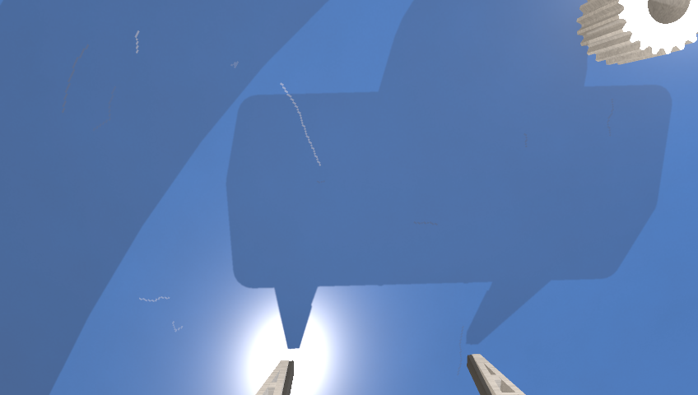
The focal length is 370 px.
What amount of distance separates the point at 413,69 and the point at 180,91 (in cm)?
8.9

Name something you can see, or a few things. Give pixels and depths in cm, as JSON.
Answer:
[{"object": "gear", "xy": [635, 29], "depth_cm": 11.8}]

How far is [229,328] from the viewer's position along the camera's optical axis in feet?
0.53

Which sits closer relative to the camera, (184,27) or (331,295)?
(184,27)

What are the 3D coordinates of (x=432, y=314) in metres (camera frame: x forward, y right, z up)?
(0.160, 0.036, -0.051)

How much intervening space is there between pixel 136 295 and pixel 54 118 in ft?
0.25

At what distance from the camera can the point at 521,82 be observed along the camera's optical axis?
0.14m

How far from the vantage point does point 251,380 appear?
6.52 inches

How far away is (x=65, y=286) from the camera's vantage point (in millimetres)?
156

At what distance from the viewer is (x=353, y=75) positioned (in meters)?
0.14

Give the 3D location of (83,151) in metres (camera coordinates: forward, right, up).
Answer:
(0.146, -0.105, 0.018)

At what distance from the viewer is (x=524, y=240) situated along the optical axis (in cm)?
15.4

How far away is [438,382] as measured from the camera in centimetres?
16.6

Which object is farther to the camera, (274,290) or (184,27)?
(274,290)

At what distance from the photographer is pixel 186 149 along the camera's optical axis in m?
0.15

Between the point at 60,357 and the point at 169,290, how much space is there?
59mm

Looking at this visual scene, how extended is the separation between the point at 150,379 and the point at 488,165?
0.17m
